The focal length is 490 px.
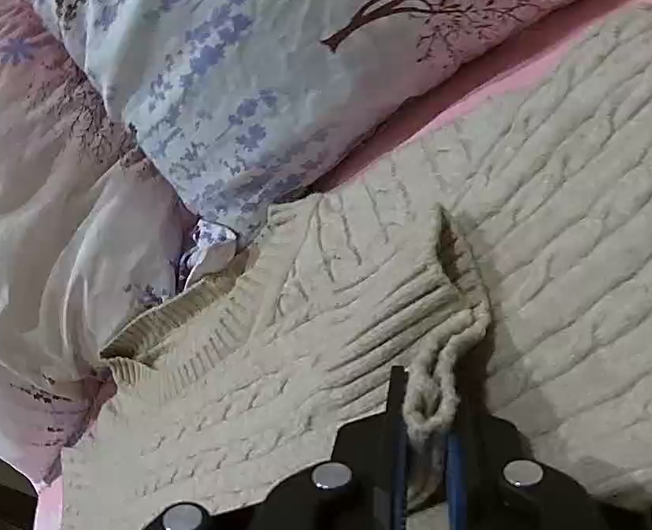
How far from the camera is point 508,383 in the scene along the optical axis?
0.116 metres

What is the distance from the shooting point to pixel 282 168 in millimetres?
230

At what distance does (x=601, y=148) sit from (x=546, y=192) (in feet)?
0.069

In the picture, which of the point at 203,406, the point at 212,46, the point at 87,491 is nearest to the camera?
the point at 212,46

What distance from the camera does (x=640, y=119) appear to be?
0.101 m

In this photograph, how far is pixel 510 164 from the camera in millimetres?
142

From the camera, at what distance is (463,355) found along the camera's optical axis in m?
0.127

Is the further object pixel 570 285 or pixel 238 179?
pixel 238 179

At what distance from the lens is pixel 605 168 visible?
0.108 meters

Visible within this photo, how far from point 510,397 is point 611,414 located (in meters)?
0.028

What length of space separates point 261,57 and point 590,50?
0.426 feet

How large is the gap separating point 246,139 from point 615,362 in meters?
0.183

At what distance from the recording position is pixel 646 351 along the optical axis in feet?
0.293

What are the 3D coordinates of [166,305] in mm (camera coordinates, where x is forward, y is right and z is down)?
(297, -102, 25)

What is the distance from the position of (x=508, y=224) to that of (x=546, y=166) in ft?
0.069

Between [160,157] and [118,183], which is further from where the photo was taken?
[118,183]

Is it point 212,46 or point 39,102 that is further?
point 39,102

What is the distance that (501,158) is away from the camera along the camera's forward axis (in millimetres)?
148

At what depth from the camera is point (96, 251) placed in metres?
0.293

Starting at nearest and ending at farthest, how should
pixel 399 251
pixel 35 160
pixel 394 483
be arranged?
pixel 394 483, pixel 399 251, pixel 35 160

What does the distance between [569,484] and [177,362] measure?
240 mm

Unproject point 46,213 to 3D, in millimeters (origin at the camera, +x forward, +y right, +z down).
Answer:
(282, -188, -33)

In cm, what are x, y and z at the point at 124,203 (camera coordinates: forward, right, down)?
(29.3, -13.1, -3.8)
